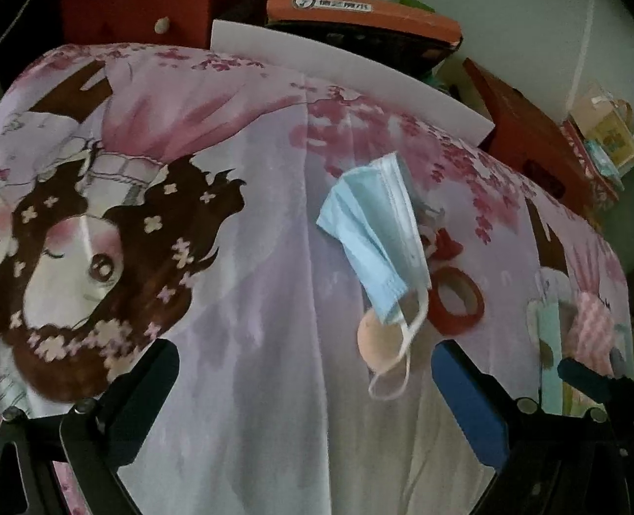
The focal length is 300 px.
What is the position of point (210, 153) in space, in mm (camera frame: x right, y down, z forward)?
(-83, -82, 217)

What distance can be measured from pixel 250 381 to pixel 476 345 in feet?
0.58

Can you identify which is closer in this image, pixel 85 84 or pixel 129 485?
pixel 129 485

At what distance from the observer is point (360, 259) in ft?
0.59

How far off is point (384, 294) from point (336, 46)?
0.34 meters

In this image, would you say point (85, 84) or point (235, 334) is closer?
point (235, 334)

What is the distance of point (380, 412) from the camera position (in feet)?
0.55

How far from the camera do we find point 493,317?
23.3cm

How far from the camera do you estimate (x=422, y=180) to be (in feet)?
0.92

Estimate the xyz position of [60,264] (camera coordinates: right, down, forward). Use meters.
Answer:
(-0.164, 0.005, 0.143)

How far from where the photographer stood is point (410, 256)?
18.1 cm

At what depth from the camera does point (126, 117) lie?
0.680 feet

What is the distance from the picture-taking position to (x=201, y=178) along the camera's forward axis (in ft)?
0.67

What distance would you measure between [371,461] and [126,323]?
0.550ft

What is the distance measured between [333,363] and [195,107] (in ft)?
0.79

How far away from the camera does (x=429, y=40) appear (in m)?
0.28

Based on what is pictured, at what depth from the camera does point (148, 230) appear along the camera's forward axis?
0.17 meters

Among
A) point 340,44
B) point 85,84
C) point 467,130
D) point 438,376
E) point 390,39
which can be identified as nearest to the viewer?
point 438,376

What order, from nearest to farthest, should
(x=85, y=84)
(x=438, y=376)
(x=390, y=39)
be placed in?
(x=438, y=376)
(x=85, y=84)
(x=390, y=39)

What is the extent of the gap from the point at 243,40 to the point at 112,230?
0.29 metres

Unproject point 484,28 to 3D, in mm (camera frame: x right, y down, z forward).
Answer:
(366, -486, 431)

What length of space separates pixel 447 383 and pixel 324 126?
0.25 m

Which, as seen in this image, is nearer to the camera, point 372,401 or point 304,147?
point 372,401
